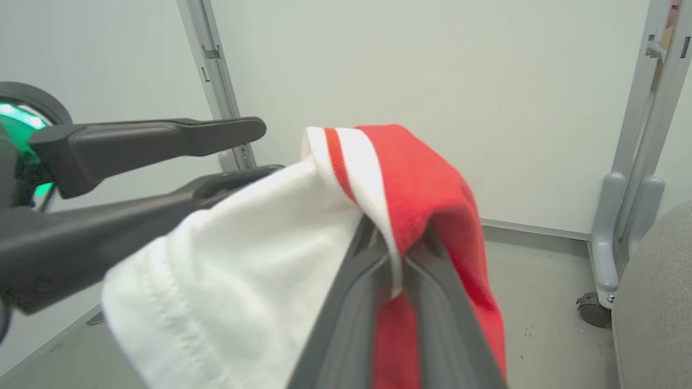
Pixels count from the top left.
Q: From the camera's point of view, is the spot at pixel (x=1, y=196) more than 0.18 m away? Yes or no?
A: No
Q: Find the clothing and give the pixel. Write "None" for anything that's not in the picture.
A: (x=419, y=183)
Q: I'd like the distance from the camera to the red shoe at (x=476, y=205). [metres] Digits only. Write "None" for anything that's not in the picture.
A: None
